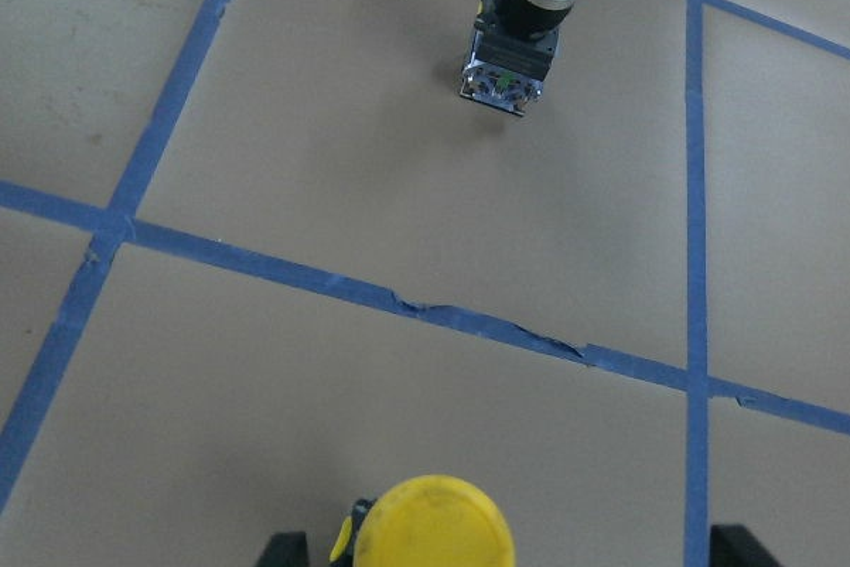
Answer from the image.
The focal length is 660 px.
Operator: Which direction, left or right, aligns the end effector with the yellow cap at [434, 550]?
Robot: left
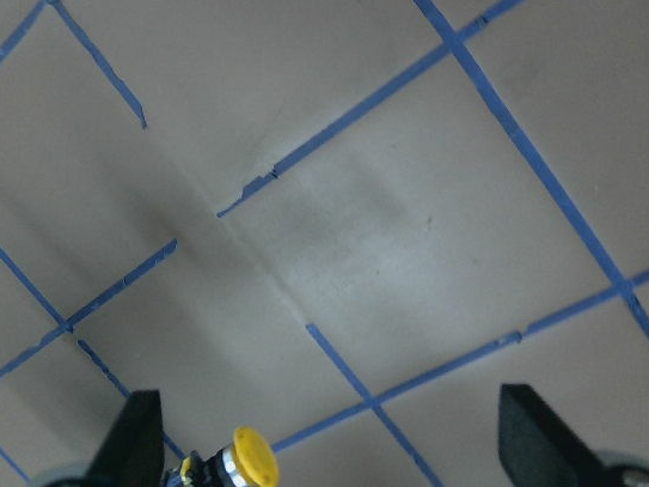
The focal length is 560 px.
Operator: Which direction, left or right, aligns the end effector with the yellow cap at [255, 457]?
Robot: left
